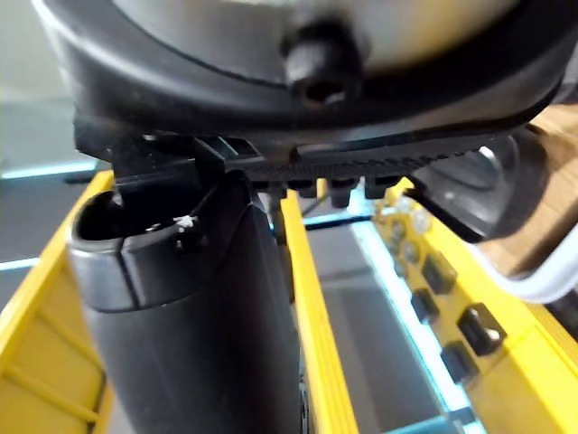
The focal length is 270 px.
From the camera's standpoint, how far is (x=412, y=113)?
0.176 feet

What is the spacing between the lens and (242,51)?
0.156 ft

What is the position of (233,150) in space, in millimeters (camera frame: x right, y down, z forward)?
(-17, -19, 74)

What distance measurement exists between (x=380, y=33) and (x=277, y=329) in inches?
2.75

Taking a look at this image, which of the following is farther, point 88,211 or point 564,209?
point 564,209

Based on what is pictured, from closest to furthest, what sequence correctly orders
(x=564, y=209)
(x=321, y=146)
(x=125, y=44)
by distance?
(x=125, y=44), (x=321, y=146), (x=564, y=209)

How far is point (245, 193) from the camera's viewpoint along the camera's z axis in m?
0.073

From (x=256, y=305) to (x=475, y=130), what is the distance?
6.6 cm

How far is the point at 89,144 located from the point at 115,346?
4.6 cm

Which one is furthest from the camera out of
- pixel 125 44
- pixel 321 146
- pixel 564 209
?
pixel 564 209

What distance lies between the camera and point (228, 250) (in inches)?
2.40

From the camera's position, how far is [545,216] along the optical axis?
0.788 ft

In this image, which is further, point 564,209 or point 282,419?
point 564,209

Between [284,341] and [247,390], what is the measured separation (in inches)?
0.62

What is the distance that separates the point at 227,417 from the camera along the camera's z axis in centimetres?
6.3

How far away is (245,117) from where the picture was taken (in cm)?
5.3

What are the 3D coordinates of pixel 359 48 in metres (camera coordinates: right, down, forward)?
(0.011, -0.030, 0.048)

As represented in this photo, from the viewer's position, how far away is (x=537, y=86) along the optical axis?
54 mm

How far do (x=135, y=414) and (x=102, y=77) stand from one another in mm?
70

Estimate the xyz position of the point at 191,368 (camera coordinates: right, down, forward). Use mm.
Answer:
(-21, 31, 57)

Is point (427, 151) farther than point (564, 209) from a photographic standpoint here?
No

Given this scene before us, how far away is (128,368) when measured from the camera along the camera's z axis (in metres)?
0.056
